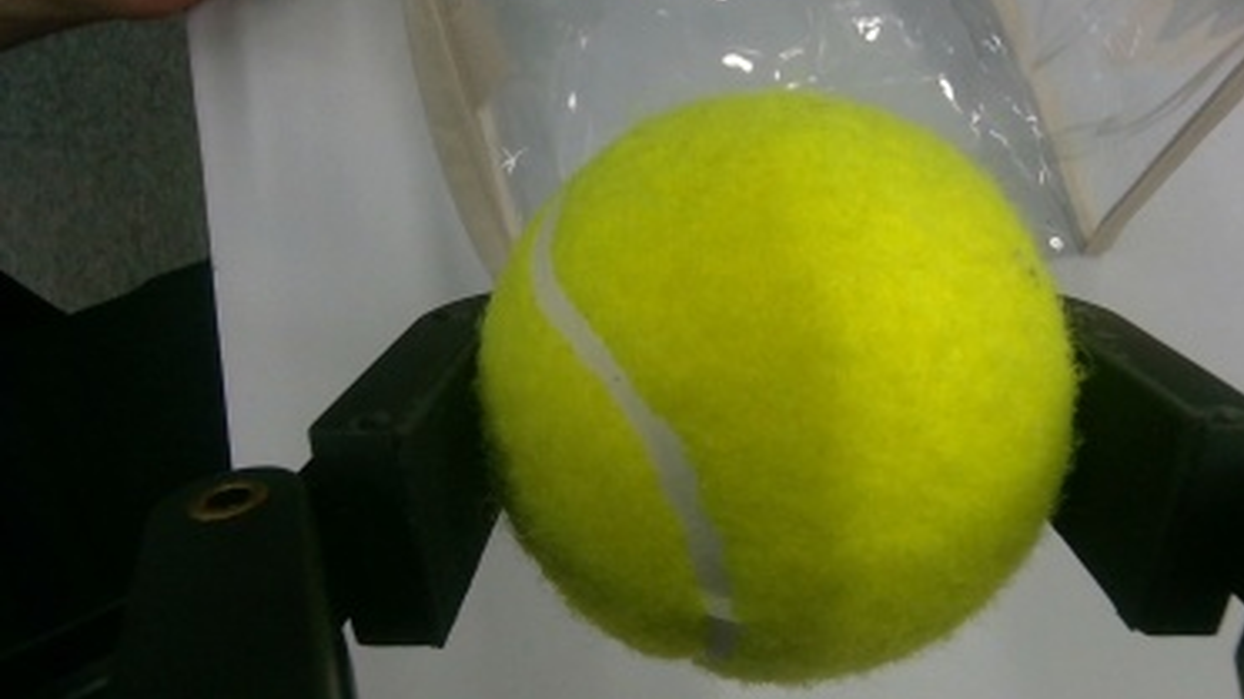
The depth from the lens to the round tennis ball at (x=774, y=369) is 7 cm.
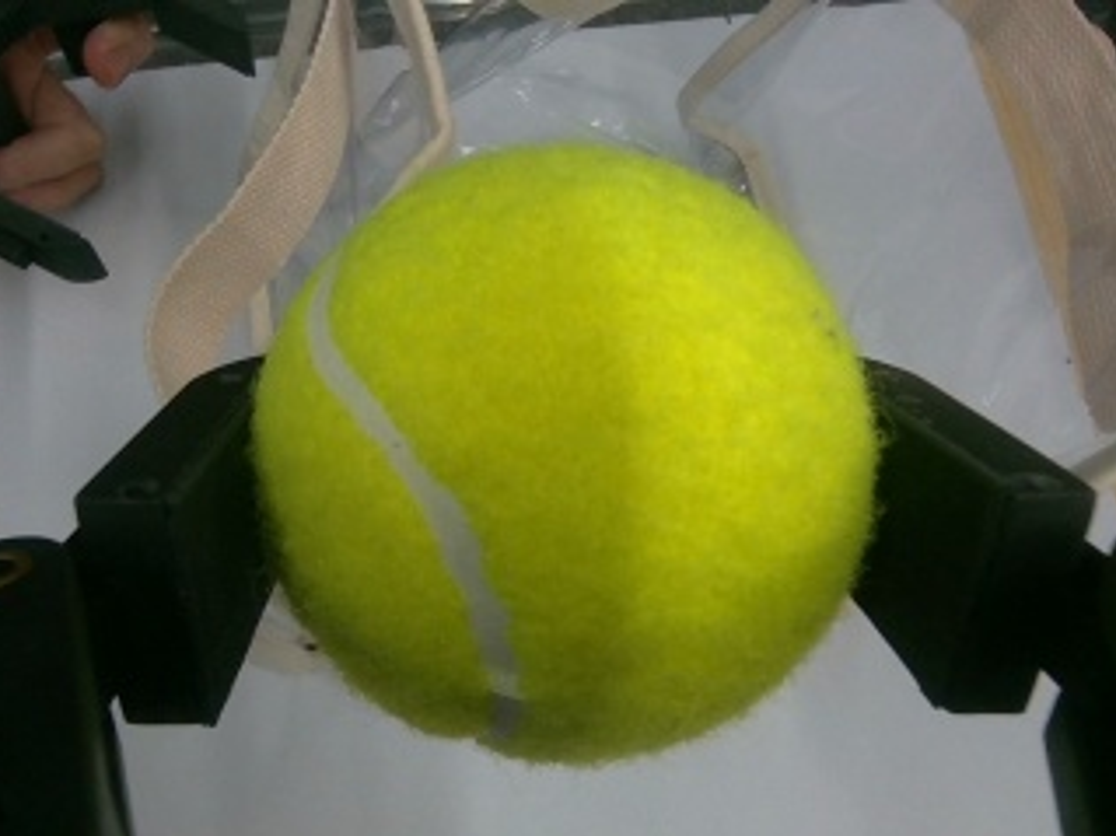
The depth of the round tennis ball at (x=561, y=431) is 7 cm.
